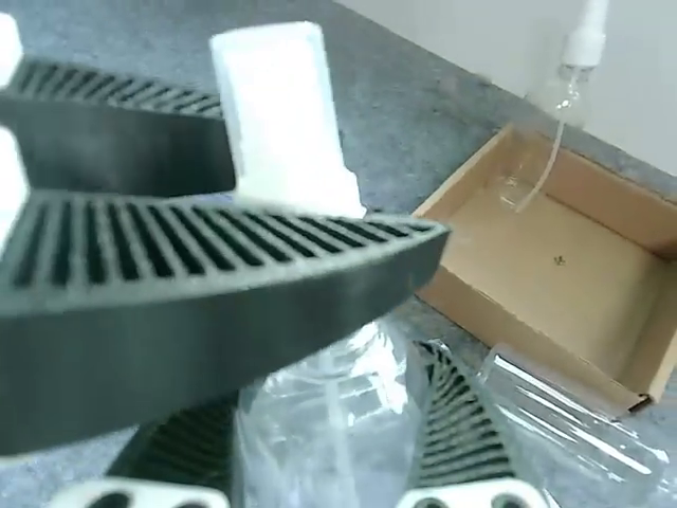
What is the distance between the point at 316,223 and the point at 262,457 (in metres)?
0.048

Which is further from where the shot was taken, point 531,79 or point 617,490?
point 531,79

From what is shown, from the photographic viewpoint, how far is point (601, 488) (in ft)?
0.776

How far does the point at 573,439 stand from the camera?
0.821ft

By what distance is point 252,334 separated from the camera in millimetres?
62

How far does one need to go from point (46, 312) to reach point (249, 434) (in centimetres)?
5.8

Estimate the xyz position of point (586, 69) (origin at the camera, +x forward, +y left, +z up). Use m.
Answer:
(0.280, -0.138, 0.108)

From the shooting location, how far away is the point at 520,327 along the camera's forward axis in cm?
25.6

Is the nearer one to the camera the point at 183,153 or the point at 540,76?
the point at 183,153

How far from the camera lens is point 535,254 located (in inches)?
12.91

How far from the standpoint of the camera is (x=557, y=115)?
30.3 centimetres

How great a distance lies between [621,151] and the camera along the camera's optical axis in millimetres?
423

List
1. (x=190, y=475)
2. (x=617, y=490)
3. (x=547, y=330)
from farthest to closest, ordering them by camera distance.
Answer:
(x=547, y=330), (x=617, y=490), (x=190, y=475)

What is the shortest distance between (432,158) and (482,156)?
61 mm

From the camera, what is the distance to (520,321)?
253 millimetres

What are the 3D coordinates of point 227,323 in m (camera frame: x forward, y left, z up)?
(0.059, 0.015, -0.009)

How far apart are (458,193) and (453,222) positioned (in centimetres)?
2.4
